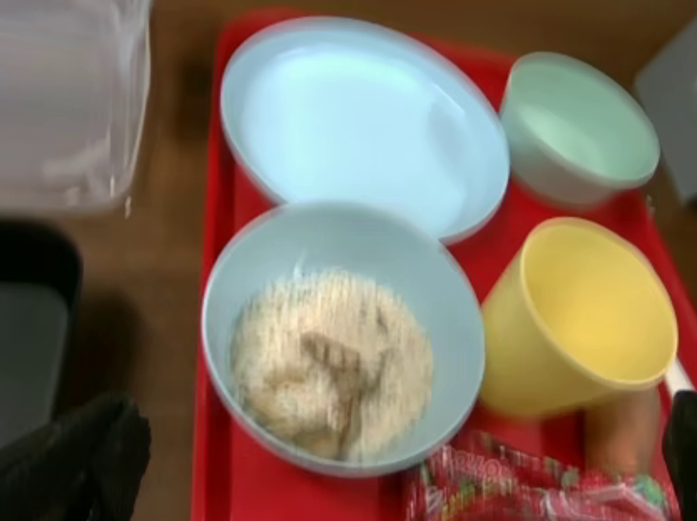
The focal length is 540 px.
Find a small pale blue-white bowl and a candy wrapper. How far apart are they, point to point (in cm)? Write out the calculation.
Small pale blue-white bowl: pixel (306, 239), depth ≈ 26.3 cm
Candy wrapper: pixel (480, 483), depth ≈ 24.4 cm
Difference across the image ≈ 13.7 cm
Depth difference = 26.3 - 24.4 = 1.9 cm
Total distance = √(difference across the image² + depth difference²) = √(13.7² + 1.9²) = 13.8 cm
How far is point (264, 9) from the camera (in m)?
0.40
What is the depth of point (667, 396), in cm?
31.5
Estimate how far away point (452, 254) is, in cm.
32.2
